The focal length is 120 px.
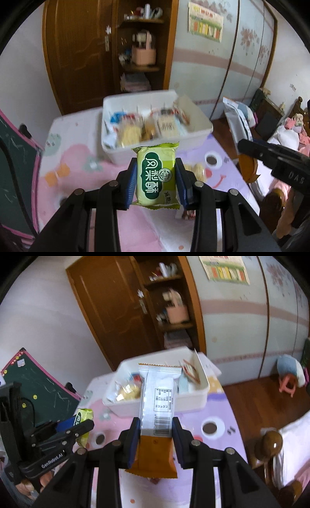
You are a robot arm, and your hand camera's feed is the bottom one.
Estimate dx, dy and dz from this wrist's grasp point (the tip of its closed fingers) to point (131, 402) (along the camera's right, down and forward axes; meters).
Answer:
(-0.066, -0.002, 0.183)

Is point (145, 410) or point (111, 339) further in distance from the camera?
point (111, 339)

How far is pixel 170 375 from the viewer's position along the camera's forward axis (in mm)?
135

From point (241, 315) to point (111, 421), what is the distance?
3.746 ft

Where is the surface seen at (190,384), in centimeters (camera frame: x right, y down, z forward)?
(12.5, -1.6, 40.9)

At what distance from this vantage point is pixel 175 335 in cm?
123.4

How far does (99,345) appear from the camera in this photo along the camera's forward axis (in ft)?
5.004

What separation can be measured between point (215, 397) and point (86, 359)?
4.760ft

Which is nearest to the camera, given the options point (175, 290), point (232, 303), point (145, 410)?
point (145, 410)

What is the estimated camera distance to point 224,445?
23.1 cm

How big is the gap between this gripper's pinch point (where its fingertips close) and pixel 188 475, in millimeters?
194

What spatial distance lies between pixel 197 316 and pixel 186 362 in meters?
0.538

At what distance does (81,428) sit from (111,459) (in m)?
0.112

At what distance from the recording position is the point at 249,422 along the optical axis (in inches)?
31.24

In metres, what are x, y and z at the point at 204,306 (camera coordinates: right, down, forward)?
(0.353, -0.598, 0.649)

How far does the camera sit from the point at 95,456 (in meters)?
0.066

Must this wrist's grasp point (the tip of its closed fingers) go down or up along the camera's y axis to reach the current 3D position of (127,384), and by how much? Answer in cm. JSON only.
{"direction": "up", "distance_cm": 5.2}

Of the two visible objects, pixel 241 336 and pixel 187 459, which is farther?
pixel 241 336

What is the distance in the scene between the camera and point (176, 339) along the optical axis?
1.175 metres

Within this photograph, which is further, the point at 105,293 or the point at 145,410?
the point at 105,293

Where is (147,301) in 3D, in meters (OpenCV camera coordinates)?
(-0.099, -1.034, 1.114)

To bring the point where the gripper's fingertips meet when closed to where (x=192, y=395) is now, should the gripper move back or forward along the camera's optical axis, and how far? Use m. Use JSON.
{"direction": "forward", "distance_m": 0.147}

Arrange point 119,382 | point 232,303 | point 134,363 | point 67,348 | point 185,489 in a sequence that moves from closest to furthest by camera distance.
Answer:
point 185,489 → point 119,382 → point 134,363 → point 232,303 → point 67,348

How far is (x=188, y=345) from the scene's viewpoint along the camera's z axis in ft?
3.694

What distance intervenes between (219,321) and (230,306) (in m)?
0.170

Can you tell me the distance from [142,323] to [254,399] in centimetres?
158.3

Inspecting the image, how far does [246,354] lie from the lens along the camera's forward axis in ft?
2.866
